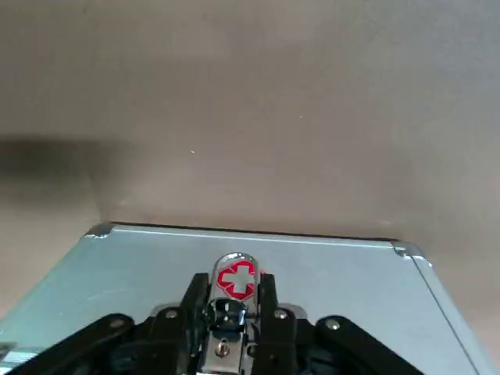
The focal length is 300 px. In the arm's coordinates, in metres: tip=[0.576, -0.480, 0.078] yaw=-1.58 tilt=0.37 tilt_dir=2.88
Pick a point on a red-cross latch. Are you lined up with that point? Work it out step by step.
Red-cross latch: pixel (235, 280)
Going straight down, the gripper lands at: (239, 269)
Error right in the image ≈ 0.000 m
Error up in the image ≈ 0.006 m (measured parallel to the ground, though from here the point appears below the landing spot)
Image right, in the arm's axes = (cos(yaw), sin(yaw)) = (cos(-1.58), sin(-1.58)) = (-0.009, -1.000)
Image up, in the arm's axes = (-sin(yaw), cos(yaw)) = (1.000, -0.009)
Move = error right × image right + error up × image up = 0.000 × (-0.009, -1.000) + 0.006 × (1.000, -0.009) = (0.006, 0.000) m
New position = tip + move = (0.576, -0.480) + (0.006, 0.000) = (0.582, -0.480) m
Distance to move = √(0.006² + 0.000²) = 0.006 m
Lined up (within 0.02 m)? 0.006 < 0.02, so yes
